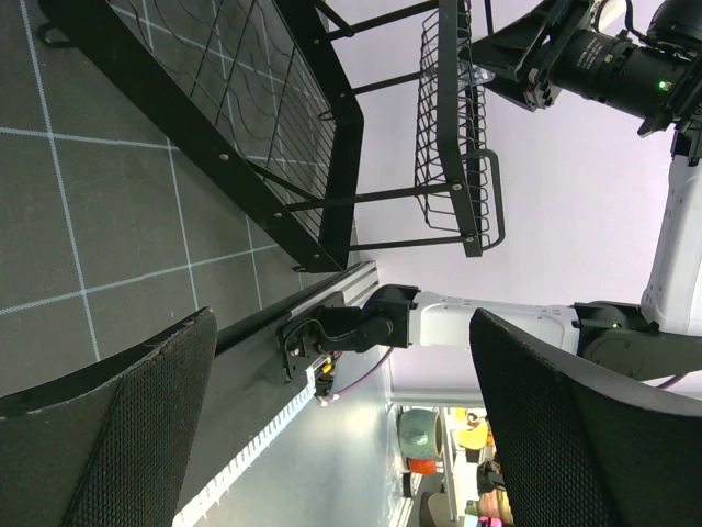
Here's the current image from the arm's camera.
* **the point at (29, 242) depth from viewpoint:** 0.269 m
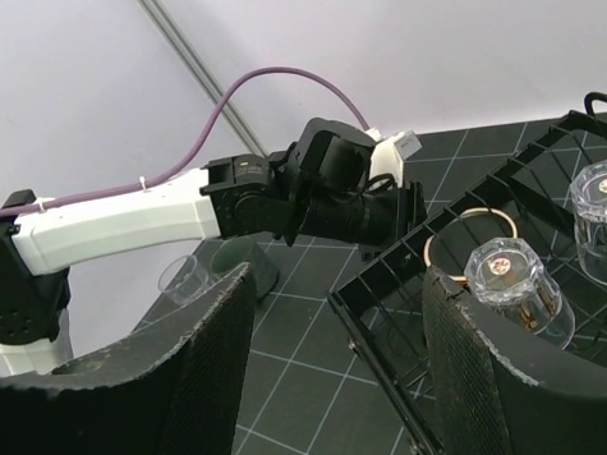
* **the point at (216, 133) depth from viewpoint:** 1.218 m
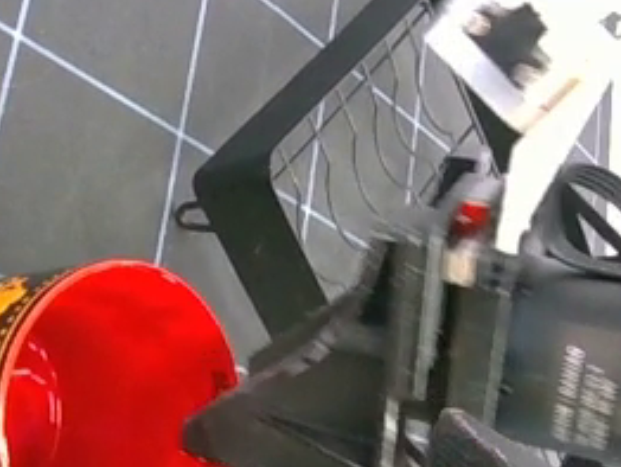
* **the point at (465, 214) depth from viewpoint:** 0.257 m
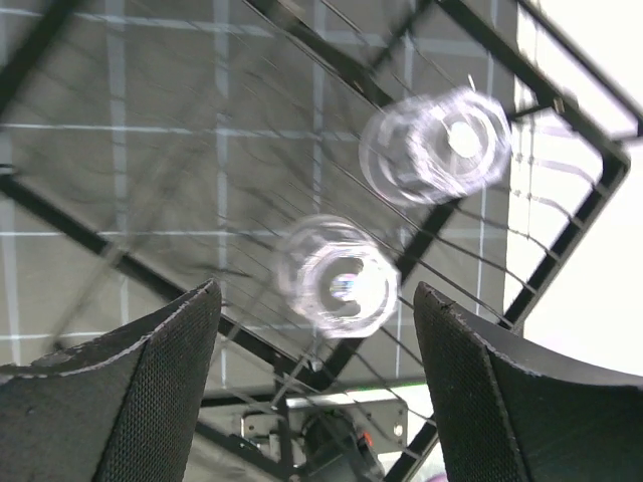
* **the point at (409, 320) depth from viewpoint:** 0.482 m
